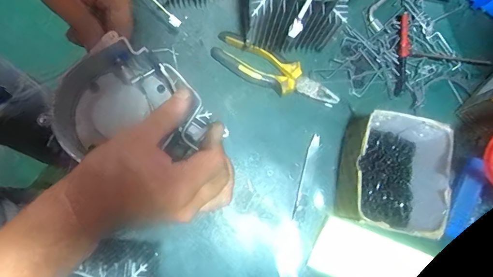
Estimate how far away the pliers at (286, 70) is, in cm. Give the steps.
Edges: (212, 48), (338, 102)
Real size across the line of sight ≈ 20.8 cm
Apparent size = √((338 - 212)² + (102 - 48)²) = 137 px
Focal length ≈ 340 px
Distance from the camera = focal length × real size / apparent size = 340 × 20.8 / 137 = 51.6 cm
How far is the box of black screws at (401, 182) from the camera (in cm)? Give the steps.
Edges: (393, 111), (393, 231)
Real size across the line of sight ≈ 16.1 cm
Apparent size = 231 - 111 = 120 px
Distance from the camera = focal length × real size / apparent size = 340 × 16.1 / 120 = 45.6 cm
